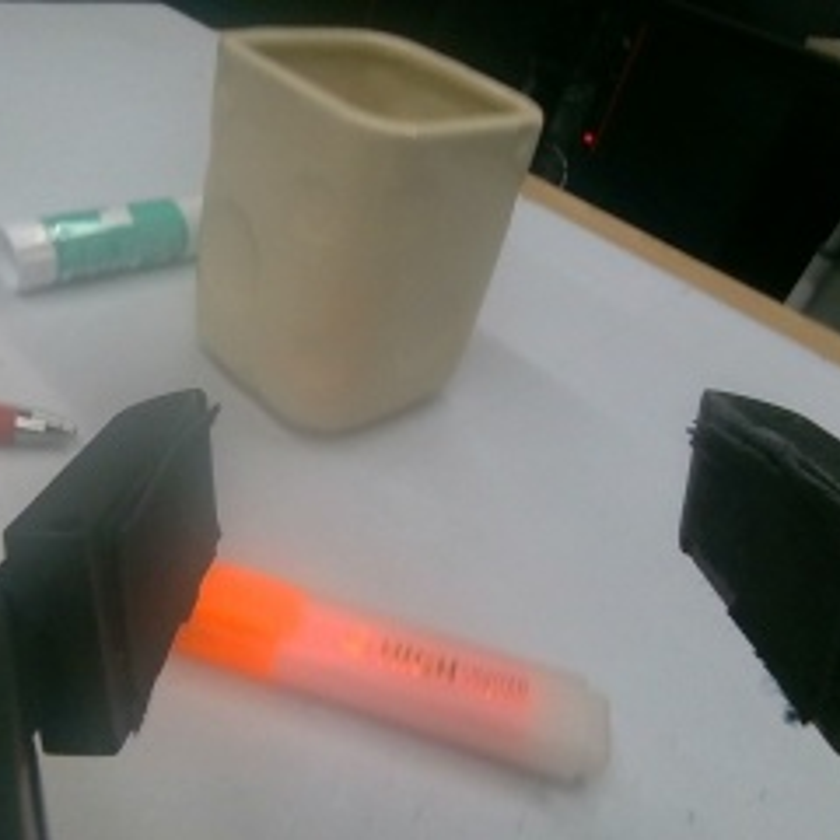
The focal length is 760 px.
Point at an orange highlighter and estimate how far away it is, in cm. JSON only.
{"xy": [498, 705], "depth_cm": 17.5}
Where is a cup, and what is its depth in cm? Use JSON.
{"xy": [372, 145], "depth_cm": 19.2}
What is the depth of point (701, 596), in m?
0.242
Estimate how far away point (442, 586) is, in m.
0.221
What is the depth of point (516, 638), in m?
0.212
